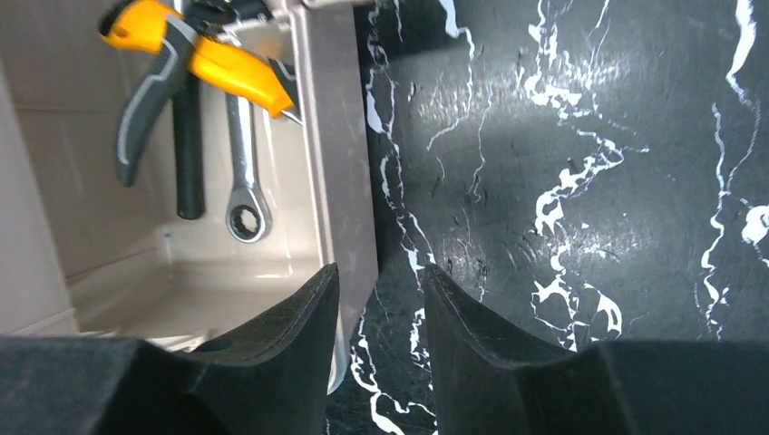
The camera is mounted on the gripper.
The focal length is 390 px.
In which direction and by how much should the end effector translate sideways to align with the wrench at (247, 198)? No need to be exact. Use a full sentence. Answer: The arm's lateral step to align the jaws with the wrench at (247, 198) is 9 cm left.
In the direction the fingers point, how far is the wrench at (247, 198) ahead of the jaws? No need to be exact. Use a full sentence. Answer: Along the gripper's pointing direction, the wrench at (247, 198) lies ahead of the fingertips by 11 cm.
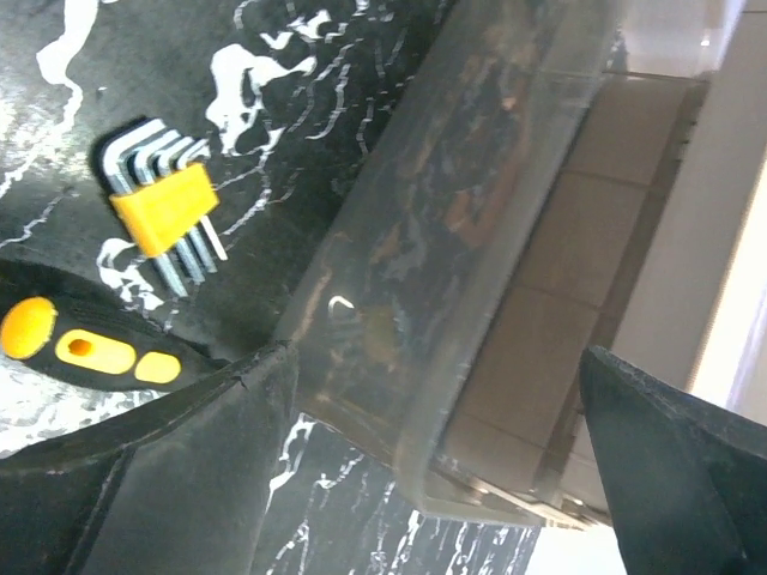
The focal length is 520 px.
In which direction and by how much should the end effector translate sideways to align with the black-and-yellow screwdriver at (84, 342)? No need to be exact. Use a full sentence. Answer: The arm's lateral step to align the jaws with the black-and-yellow screwdriver at (84, 342) is 10 cm left.
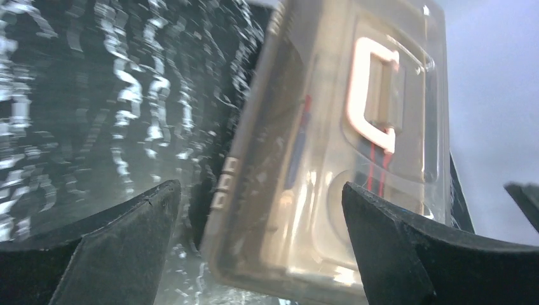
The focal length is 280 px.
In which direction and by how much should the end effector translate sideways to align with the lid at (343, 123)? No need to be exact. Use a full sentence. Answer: The arm's lateral step to align the jaws with the lid at (343, 123) is 7 cm right.
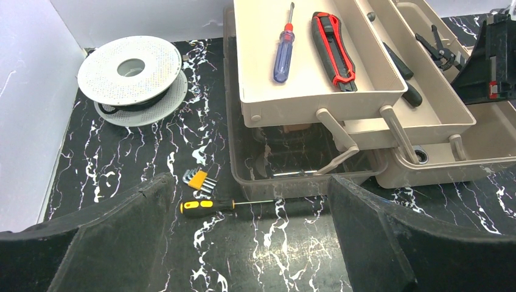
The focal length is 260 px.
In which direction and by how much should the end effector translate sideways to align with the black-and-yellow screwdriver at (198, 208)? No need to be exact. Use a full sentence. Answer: The arm's lateral step to align the jaws with the black-and-yellow screwdriver at (198, 208) is 8 cm left.
